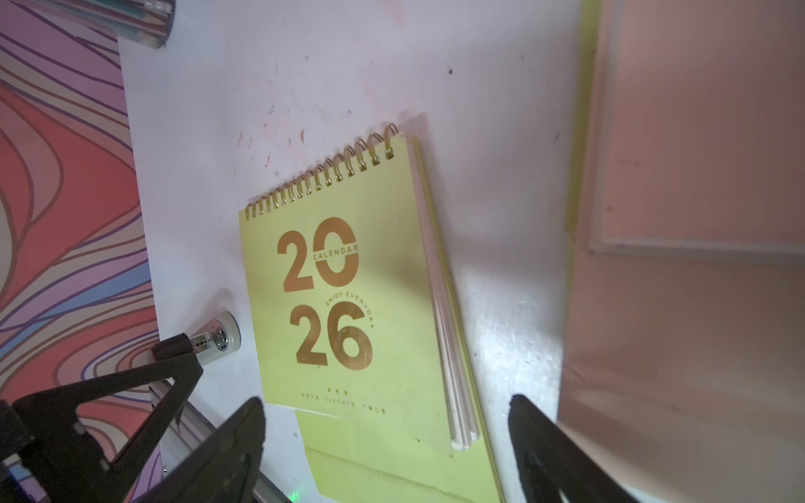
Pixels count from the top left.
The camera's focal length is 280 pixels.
[request] Relative to the gripper, is the yellow-green calendar near (340,283) on the left?
[A] No
[B] Yes
[reply] [B] Yes
[request] Along the gripper's pointing direction, would the yellow-green calendar near (340,283) lie beyond a 0.04 meters advance?
[A] No
[B] Yes
[reply] [B] Yes
